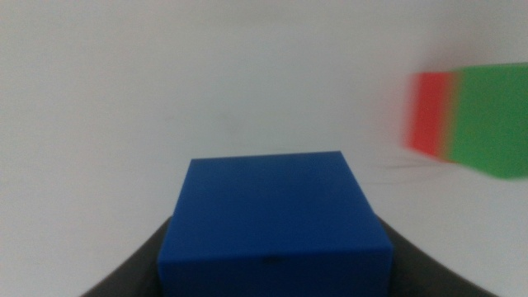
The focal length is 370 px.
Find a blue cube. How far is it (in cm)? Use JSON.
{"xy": [275, 233], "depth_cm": 9.2}
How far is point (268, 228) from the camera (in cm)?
9.5
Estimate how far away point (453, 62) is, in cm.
23.9
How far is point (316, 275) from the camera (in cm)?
8.9
